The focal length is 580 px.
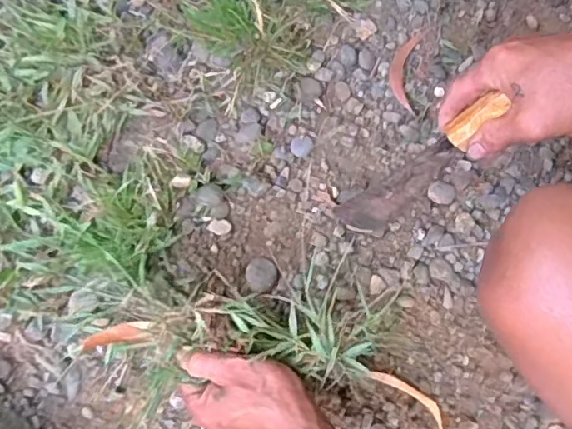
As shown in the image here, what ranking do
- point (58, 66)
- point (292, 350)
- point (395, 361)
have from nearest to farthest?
point (292, 350) < point (395, 361) < point (58, 66)

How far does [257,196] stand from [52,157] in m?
0.198

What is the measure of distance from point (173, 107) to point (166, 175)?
7.8cm

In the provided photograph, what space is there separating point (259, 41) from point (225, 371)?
1.114 ft

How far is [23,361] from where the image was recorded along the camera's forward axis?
2.094 feet

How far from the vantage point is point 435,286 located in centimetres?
60.2

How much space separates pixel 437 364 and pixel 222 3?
0.447 metres

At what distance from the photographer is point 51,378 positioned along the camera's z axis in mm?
638

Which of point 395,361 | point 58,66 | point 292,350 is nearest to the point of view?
point 292,350

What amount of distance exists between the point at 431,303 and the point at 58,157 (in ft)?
1.312

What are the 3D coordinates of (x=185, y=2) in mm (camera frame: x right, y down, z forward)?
(-106, -238, 673)

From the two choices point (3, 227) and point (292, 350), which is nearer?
point (292, 350)

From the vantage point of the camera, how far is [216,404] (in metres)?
0.517

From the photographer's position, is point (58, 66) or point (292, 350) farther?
point (58, 66)

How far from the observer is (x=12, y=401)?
2.104 feet

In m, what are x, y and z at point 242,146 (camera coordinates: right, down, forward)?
(-0.041, -0.075, 0.652)

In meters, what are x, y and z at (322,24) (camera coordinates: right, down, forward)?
(0.045, -0.223, 0.671)

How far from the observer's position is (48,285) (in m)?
0.627

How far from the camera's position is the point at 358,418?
590mm

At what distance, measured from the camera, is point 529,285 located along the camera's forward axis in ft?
1.072

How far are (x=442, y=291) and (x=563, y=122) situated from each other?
280mm

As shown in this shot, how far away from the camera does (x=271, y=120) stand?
65.6 centimetres
